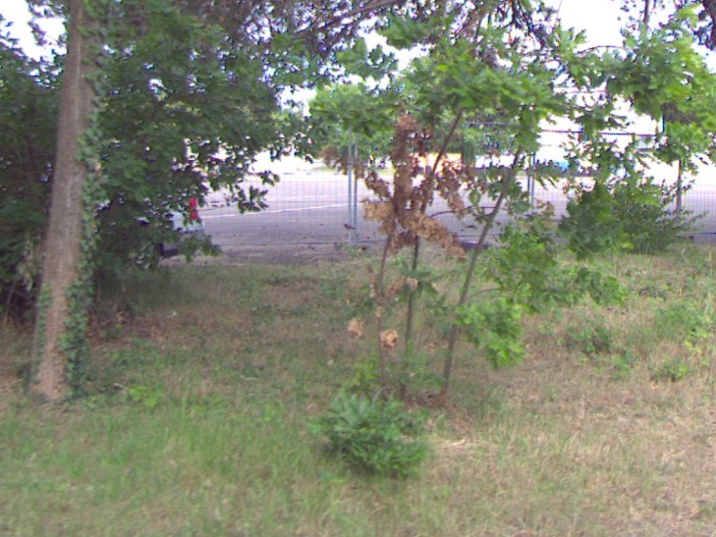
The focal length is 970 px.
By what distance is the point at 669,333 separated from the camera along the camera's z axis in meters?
6.82

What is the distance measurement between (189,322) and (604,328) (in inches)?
122

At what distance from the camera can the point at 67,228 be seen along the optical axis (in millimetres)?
5144

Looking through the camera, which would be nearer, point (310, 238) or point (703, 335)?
point (703, 335)

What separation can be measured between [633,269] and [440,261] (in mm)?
2066

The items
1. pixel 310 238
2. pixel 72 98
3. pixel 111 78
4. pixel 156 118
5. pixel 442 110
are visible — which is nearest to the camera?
pixel 442 110

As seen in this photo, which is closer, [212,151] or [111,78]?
[111,78]

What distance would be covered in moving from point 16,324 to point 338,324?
2.35 meters

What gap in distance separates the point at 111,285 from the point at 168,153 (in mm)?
2014

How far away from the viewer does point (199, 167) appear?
24.2 feet

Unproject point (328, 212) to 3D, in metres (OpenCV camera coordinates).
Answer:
(-0.68, -1.26, 22.16)

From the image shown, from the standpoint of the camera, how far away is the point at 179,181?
262 inches

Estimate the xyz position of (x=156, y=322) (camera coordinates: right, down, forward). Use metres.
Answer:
(-1.55, 0.39, 7.57)

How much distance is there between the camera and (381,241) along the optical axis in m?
5.02

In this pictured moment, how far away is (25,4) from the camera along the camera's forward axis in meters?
14.4

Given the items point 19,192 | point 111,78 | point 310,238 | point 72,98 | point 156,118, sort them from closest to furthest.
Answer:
1. point 72,98
2. point 111,78
3. point 19,192
4. point 156,118
5. point 310,238

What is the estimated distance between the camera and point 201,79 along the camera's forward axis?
21.0 feet

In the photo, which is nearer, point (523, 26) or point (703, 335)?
point (703, 335)

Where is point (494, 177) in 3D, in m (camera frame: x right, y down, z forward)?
(0.77, -0.50, 5.43)

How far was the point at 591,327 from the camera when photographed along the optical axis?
6.93m

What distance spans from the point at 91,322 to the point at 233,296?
140cm

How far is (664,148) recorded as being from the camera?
4695mm

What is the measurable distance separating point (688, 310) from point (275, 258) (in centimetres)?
672
